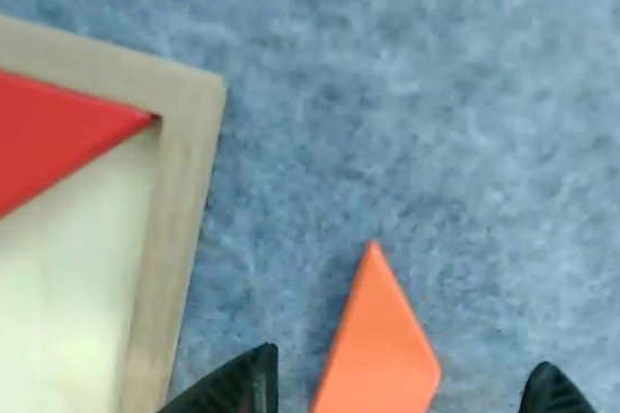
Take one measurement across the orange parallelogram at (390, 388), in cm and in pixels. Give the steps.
Actual span ≈ 2.6 cm
Edge pixels: (326, 367), (430, 402)
Span in the image = √((430 - 326)² + (402 - 367)²) = 110 px
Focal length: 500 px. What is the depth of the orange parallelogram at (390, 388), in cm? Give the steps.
Depth = focal length × actual span / span in the image = 500 × 2.6 / 110 = 11.8 cm
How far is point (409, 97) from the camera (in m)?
0.106
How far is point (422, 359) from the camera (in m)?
0.115
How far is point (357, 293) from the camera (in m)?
0.111
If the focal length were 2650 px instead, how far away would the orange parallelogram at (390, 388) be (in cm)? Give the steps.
Depth = focal length × actual span / span in the image = 2650 × 2.6 / 110 = 62.6 cm
